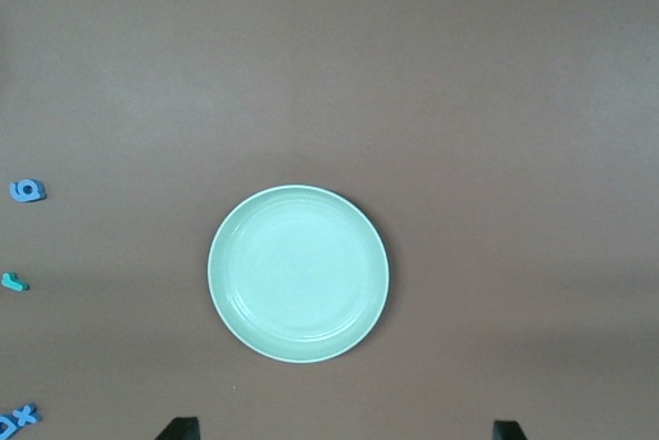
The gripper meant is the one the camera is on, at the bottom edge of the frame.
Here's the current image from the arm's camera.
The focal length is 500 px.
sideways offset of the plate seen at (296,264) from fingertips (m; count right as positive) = -0.084
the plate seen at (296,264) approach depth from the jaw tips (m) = 0.399
